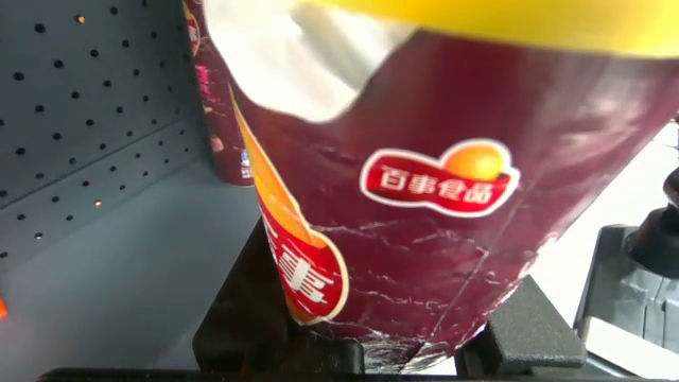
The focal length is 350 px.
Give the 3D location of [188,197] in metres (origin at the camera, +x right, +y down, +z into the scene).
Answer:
(-0.151, 0.003, 0.347)

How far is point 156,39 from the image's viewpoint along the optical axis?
28.7 cm

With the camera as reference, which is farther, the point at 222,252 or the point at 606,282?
the point at 606,282

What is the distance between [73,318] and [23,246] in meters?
0.078

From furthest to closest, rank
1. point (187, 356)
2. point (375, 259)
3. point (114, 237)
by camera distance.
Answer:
point (114, 237)
point (187, 356)
point (375, 259)

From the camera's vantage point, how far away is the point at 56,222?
288 millimetres

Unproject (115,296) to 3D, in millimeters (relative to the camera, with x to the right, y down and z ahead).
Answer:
(-176, 80, 269)

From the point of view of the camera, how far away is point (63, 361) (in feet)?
0.763

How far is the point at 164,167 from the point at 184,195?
1.55 inches

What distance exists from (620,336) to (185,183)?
523 millimetres

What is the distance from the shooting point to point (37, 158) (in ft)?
0.842

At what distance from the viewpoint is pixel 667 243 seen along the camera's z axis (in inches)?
16.38

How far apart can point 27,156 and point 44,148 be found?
12mm

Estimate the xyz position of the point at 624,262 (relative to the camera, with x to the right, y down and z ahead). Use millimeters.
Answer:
(385, 91, 460)

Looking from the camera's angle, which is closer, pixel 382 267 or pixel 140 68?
pixel 382 267

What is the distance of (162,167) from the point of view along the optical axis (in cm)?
35.5

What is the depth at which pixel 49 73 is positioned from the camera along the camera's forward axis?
238 millimetres

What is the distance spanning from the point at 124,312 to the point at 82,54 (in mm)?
194

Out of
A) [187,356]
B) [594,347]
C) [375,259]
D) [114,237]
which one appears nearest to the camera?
[375,259]

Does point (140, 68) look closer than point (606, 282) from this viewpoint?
Yes

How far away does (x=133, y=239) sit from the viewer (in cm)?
30.6

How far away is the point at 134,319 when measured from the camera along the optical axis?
0.260 metres
